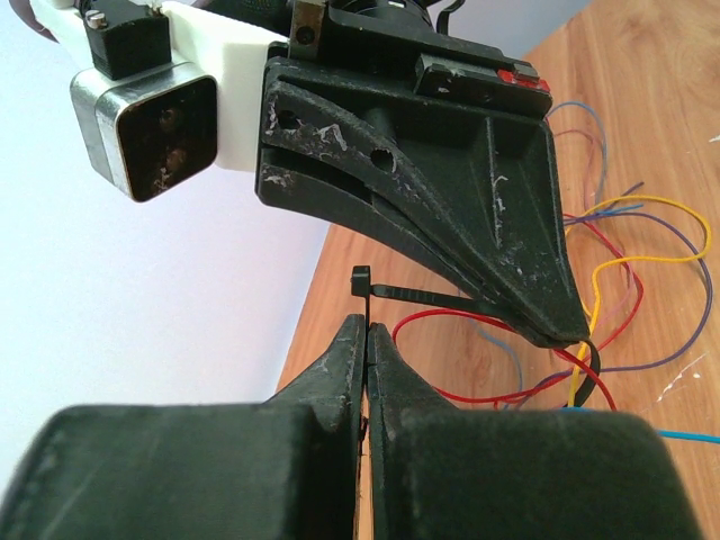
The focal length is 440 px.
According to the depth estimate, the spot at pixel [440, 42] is 14.9 centimetres from the camera.
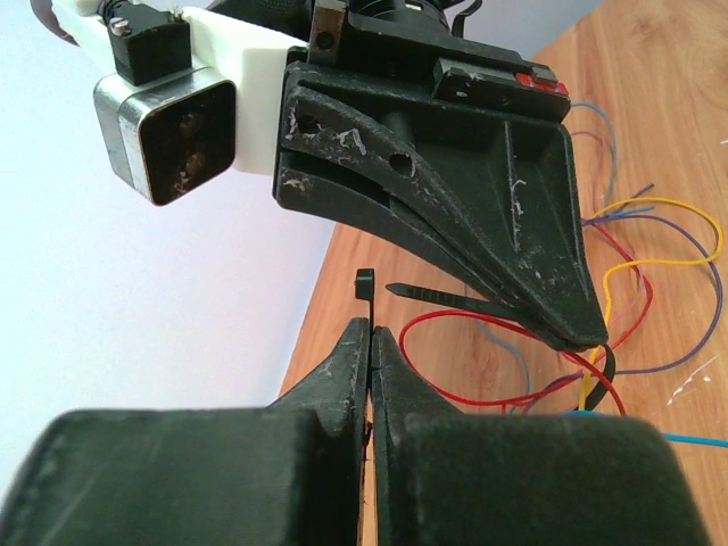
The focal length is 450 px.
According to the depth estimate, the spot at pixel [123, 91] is 13.9 centimetres from the camera.
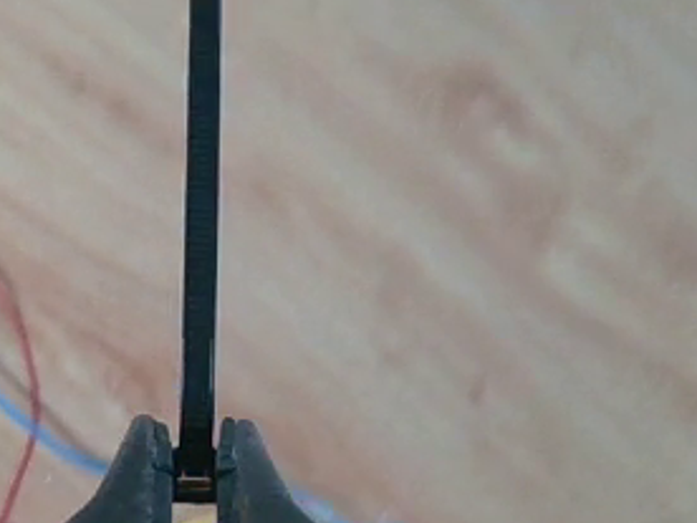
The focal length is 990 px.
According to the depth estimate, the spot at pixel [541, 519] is 39.5 centimetres from the camera.
